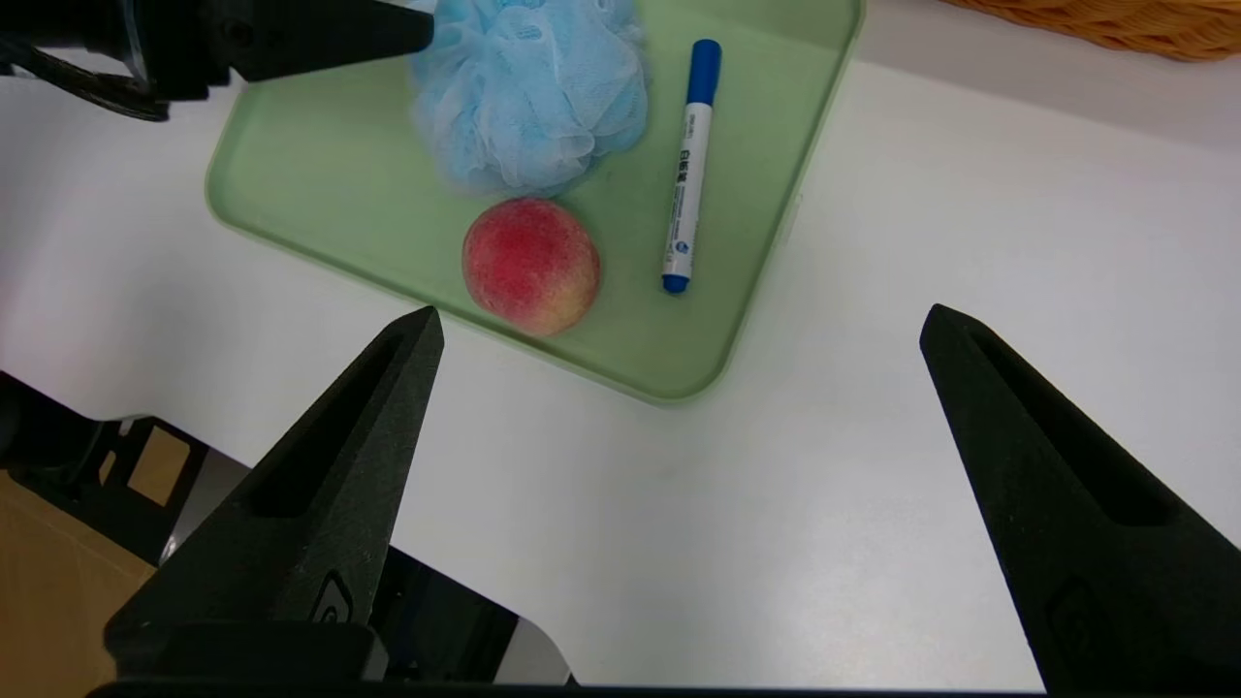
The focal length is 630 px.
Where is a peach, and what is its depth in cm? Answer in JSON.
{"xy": [531, 255], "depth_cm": 31.2}
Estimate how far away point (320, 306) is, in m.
0.414
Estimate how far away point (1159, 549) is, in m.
0.064
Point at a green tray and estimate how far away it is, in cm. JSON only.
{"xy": [325, 185], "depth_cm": 42.2}
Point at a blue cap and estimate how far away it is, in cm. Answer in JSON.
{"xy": [709, 54], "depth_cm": 35.7}
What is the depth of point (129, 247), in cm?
45.6
